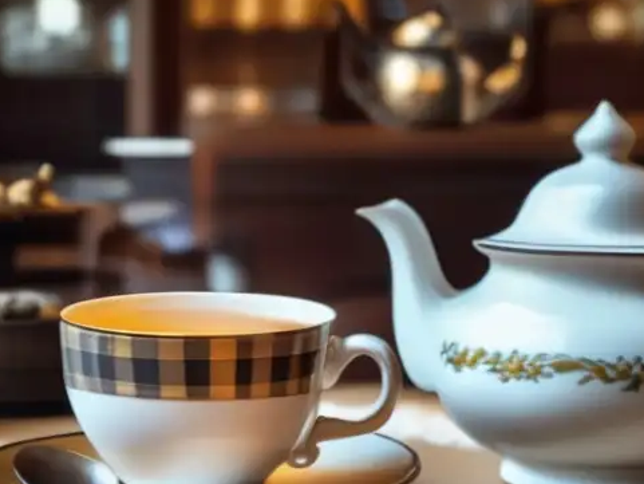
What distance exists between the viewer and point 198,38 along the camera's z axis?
7.61 meters

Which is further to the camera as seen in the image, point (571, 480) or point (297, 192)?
point (297, 192)

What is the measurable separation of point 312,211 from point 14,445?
2.01m

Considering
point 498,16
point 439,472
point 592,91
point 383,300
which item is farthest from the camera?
point 498,16

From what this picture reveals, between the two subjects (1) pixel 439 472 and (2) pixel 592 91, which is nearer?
(1) pixel 439 472

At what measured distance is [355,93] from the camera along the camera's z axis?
315cm

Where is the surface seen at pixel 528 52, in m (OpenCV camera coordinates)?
(0.43, -0.39, 3.36)

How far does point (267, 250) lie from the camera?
2.96 m

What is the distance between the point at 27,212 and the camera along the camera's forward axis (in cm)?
211

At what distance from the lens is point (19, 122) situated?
275 inches

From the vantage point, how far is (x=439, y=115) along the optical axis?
120 inches

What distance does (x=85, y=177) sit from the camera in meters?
6.88

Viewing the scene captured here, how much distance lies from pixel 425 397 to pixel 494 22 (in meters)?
6.69

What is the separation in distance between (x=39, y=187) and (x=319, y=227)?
87 centimetres

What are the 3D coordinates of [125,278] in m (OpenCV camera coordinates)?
(-0.39, 0.07, 3.22)

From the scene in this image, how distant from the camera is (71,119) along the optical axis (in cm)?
701

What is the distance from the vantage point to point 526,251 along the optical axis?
0.89 metres

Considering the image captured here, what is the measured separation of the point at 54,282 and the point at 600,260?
2221 mm

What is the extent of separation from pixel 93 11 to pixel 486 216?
19.7ft

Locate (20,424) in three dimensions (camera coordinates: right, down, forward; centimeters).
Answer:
(-22, 13, 119)

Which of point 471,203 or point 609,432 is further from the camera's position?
point 471,203

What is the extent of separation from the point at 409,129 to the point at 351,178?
21cm

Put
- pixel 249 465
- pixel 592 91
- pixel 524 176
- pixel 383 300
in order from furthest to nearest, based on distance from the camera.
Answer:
pixel 592 91 > pixel 524 176 > pixel 383 300 > pixel 249 465
